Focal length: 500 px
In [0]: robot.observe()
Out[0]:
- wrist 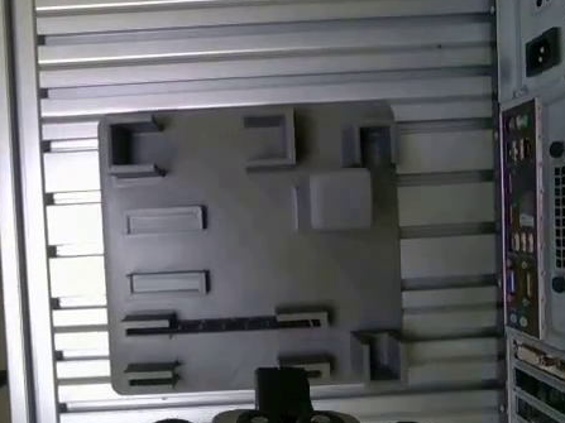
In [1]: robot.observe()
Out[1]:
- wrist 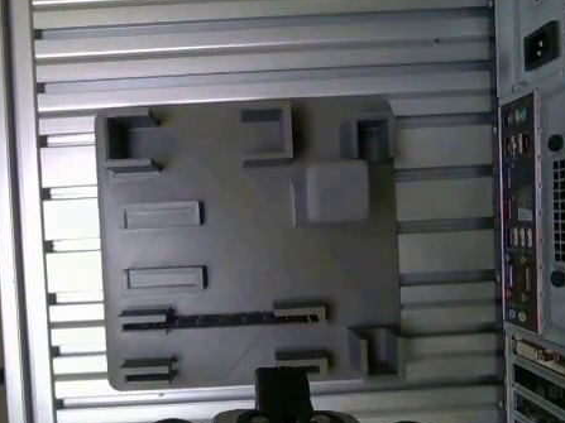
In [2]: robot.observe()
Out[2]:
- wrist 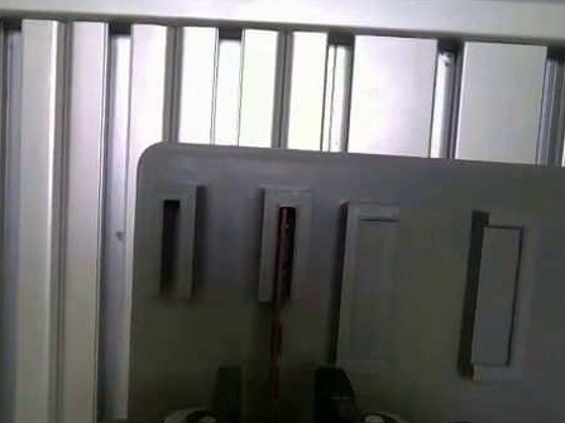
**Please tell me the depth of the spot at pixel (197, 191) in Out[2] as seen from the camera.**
16.4 centimeters.

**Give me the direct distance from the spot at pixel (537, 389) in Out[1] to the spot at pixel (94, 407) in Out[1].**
31.0 centimeters.

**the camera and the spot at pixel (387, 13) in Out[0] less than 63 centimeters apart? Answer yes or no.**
Yes.

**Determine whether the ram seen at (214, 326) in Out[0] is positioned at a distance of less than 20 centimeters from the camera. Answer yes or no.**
No.

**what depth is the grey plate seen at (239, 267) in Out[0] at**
36.3 centimeters.

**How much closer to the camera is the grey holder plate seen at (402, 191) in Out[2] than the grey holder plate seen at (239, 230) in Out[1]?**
18.4 centimeters.

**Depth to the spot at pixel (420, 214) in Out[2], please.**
17.8 centimeters.

